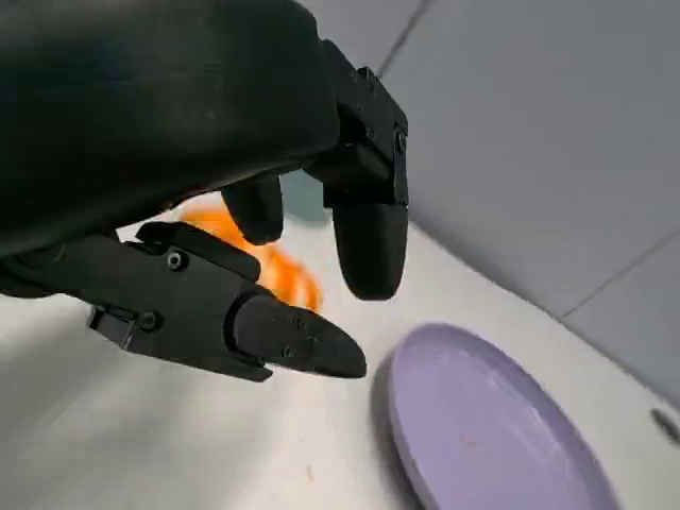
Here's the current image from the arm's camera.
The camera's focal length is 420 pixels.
depth to pixel <62, 453> = 15.9 cm.
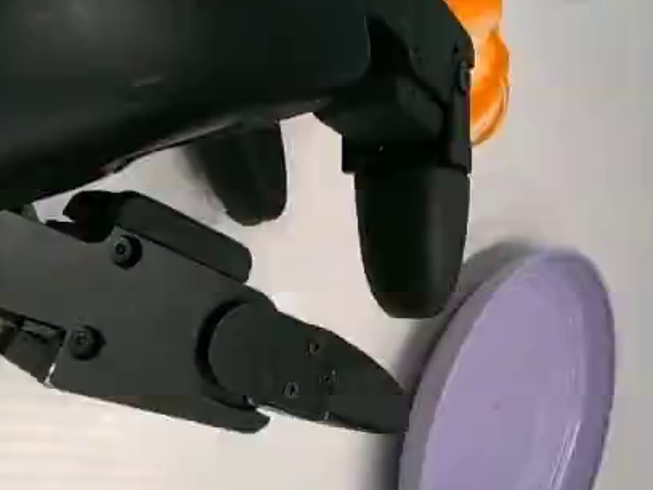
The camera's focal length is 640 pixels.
depth to pixel <613, 261> = 40.8 cm.
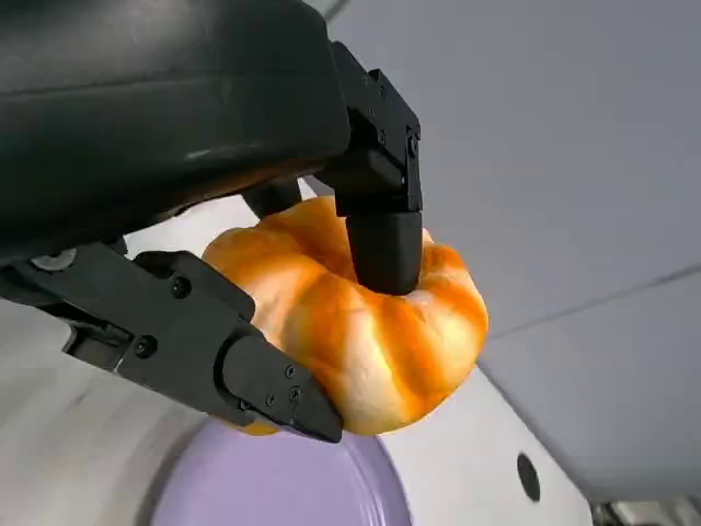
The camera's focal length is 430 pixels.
depth to pixel <586, 185> = 37.9 cm.
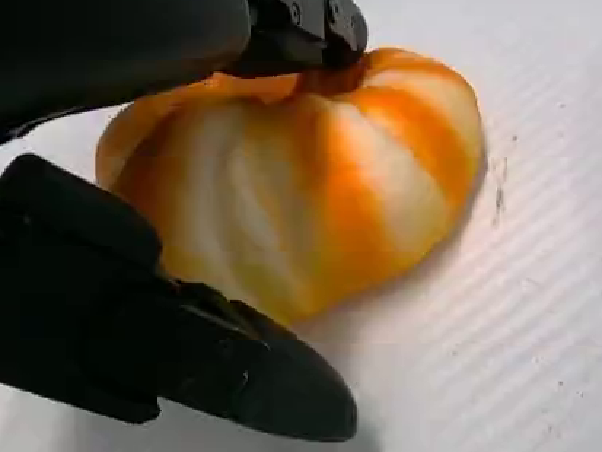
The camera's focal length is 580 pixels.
depth to pixel <427, 171> = 13.0 cm.
